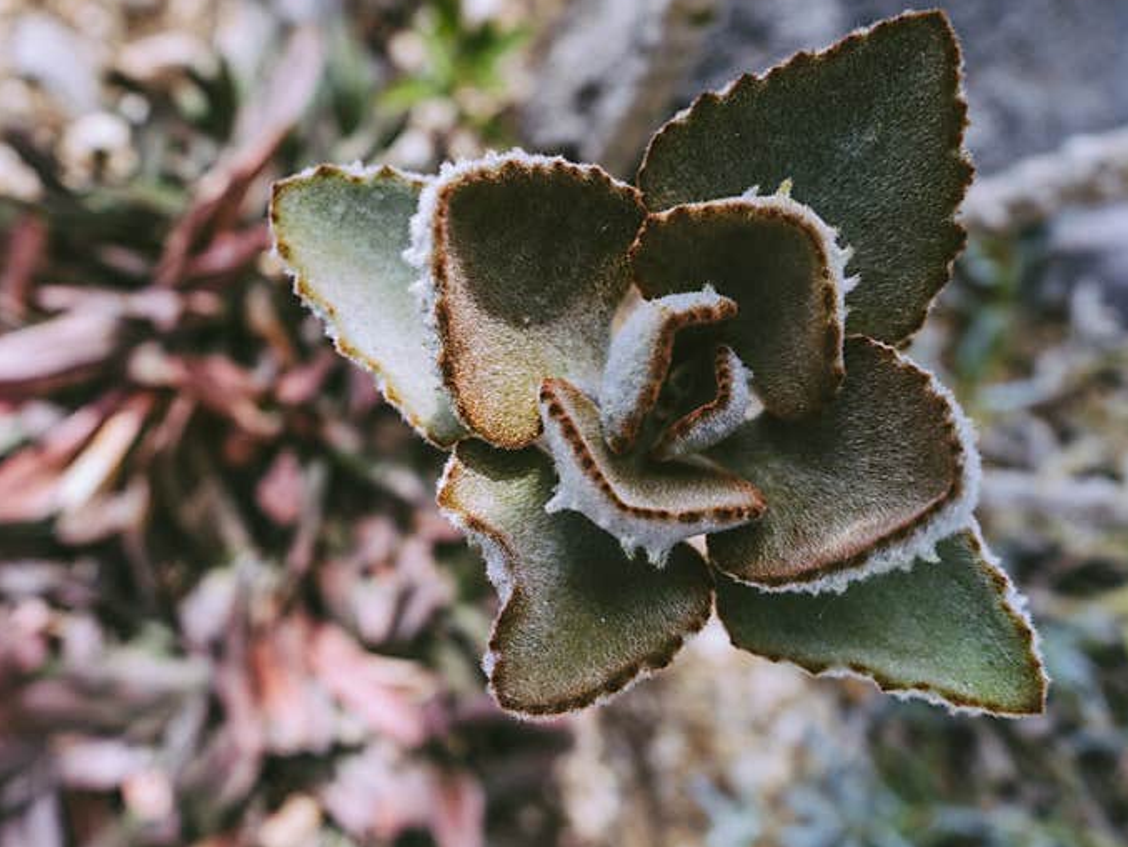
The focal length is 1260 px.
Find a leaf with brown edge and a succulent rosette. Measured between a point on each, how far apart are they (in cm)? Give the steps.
Leaf with brown edge: at (842, 155), depth ≈ 21.5 cm
Succulent rosette: at (698, 379), depth ≈ 22.6 cm
Offset across the image ≈ 4.4 cm
Depth offset = 22.6 - 21.5 = 1.1 cm
Total distance = √(offset across the image² + depth offset²) = √(4.4² + 1.1²) = 4.5 cm
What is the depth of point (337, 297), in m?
0.220
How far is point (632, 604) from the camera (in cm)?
21.4
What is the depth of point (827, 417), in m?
0.220
